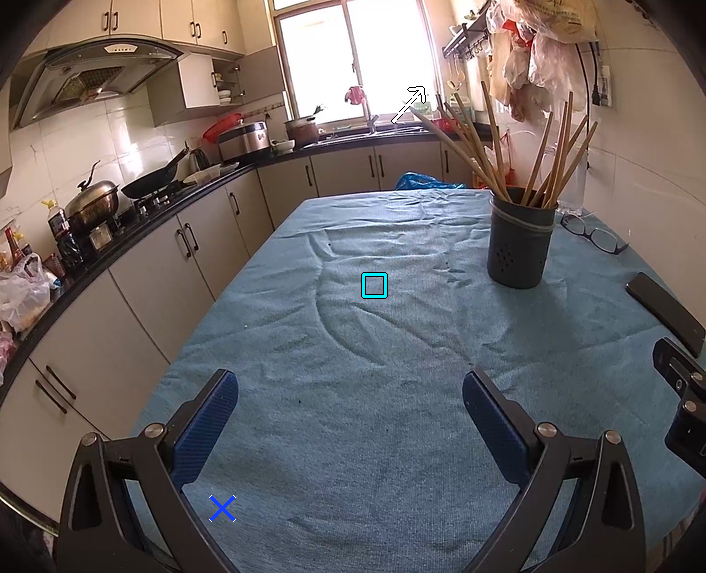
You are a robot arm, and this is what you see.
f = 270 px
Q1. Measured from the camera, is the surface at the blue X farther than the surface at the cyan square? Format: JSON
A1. {"answer": false}

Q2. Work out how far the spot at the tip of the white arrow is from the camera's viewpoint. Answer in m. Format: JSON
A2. {"answer_m": 1.512}

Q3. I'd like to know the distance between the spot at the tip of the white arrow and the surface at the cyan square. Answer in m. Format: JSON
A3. {"answer_m": 1.973}

